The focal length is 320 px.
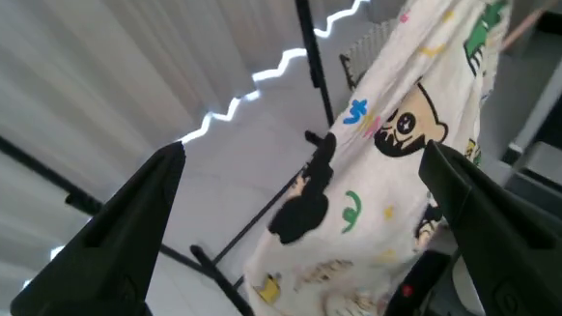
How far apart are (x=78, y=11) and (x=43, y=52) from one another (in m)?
0.16

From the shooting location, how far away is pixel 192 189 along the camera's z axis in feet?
4.90

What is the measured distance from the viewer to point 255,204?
1.38 m

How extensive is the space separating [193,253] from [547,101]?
131.6 cm

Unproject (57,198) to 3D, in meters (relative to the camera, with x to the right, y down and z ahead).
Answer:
(-0.843, 0.153, 1.167)

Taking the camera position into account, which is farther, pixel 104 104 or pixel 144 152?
pixel 144 152

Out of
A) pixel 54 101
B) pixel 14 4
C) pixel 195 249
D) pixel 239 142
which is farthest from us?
pixel 239 142

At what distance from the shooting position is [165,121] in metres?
1.42

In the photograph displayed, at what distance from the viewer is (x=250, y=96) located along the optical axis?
172.5 centimetres

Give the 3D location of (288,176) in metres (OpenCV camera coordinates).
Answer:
(0.033, 0.083, 1.412)

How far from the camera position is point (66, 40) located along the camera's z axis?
93.3cm

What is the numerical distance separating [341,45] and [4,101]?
1.52m

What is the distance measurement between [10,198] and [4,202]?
20mm

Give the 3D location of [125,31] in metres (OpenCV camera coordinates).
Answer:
(-0.522, -0.424, 1.044)

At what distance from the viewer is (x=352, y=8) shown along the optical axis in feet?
5.91

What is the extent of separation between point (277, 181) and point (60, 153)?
0.85 metres

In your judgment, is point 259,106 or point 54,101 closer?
point 54,101

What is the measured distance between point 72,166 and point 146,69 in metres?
0.47

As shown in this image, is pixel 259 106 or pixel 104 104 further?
pixel 259 106

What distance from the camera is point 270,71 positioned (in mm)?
1746

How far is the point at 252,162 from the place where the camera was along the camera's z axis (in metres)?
1.50

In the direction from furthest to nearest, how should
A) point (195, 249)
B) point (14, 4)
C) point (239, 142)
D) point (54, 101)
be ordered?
point (239, 142) > point (195, 249) > point (54, 101) > point (14, 4)

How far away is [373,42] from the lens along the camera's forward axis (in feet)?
3.86
